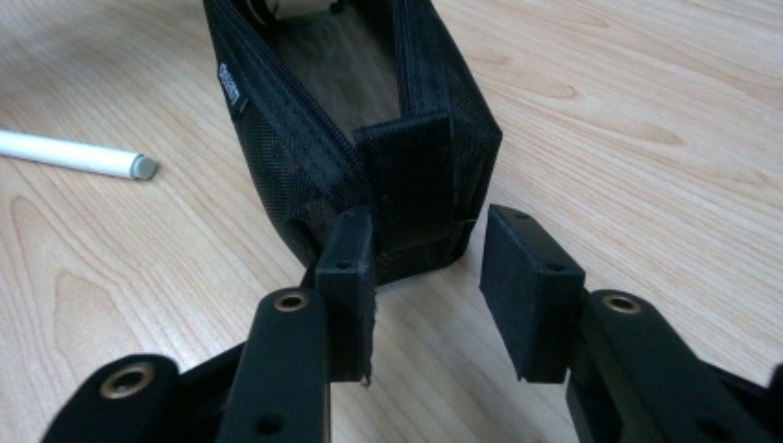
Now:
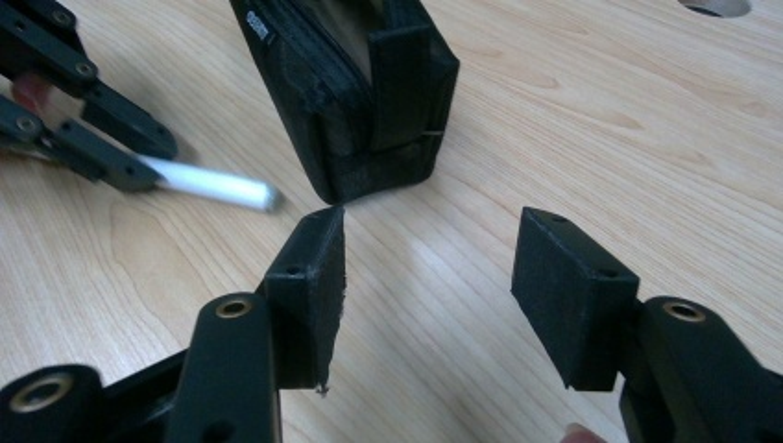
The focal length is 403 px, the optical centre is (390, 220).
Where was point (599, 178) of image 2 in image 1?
[633, 213]
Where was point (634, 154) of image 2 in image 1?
[675, 178]
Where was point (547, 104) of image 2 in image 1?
[564, 119]
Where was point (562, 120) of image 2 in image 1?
[583, 139]
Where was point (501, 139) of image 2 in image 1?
[510, 168]
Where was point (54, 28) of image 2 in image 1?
moved
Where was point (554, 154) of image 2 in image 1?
[576, 184]
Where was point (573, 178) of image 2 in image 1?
[601, 214]
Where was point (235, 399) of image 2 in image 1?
on the gripper
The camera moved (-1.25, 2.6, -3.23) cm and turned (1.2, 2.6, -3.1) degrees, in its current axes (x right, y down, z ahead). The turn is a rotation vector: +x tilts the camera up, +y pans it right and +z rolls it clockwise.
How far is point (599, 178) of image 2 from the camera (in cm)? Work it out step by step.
In image 1: (633, 213)
Lens distortion: small
Corrected for the turn = (633, 213) rotated by (-1.2, -2.6, 3.1) degrees = (609, 234)
Disparity in y = 234 - 178 = 56 px
Pixels from centre = 234 - 220 = 14 px
Depth = (focal length · move down - pixels from centre · move ahead) / disparity = (403 · 2.6 - 14 · (-3.23)) / 56 = (1047.8 - (-45.22)) / 56 = 1093.02 / 56 = 19.5 cm
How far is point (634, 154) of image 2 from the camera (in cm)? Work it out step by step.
In image 1: (675, 178)
Lens distortion: small
Corrected for the turn = (675, 178) rotated by (-1.2, -2.6, 3.1) degrees = (650, 202)
Disparity in y = 202 - 154 = 48 px
Pixels from centre = 202 - 220 = -18 px
Depth = (focal length · move down - pixels from centre · move ahead) / disparity = (403 · 2.6 - (-18) · (-3.23)) / 48 = (1047.8 - 58.14) / 48 = 989.66 / 48 = 20.6 cm
